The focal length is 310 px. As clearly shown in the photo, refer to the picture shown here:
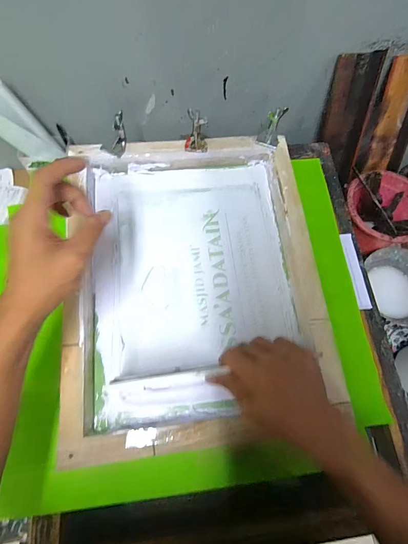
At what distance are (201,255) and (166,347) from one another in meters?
0.151

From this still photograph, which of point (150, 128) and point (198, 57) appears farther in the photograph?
point (150, 128)

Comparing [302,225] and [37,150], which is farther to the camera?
[37,150]

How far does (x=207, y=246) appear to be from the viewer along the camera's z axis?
0.492 m

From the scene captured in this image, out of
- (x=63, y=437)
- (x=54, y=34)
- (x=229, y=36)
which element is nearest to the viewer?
(x=63, y=437)

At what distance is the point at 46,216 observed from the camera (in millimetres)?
271

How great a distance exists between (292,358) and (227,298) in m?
0.168

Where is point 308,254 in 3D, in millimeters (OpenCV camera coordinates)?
(156, -26, 457)

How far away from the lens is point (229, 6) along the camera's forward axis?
47.7 centimetres

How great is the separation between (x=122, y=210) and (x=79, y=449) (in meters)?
0.340

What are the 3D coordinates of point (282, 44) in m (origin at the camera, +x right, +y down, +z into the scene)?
(0.135, -0.394, 0.530)

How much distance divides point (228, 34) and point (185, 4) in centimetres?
7.9

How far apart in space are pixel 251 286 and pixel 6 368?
32.6 centimetres

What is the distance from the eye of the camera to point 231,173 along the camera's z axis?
53.9cm

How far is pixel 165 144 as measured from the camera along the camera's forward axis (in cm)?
50.7

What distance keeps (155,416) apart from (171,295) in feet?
0.544

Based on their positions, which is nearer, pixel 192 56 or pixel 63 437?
pixel 63 437

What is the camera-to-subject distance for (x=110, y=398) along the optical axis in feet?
1.328

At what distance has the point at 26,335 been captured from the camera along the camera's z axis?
0.940 ft

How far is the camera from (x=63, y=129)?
628 mm

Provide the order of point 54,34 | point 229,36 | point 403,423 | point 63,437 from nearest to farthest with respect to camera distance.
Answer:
point 63,437 < point 403,423 < point 229,36 < point 54,34

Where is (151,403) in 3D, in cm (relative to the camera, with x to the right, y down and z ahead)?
(-6.9, 17.4, 40.4)

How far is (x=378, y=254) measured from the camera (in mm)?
607
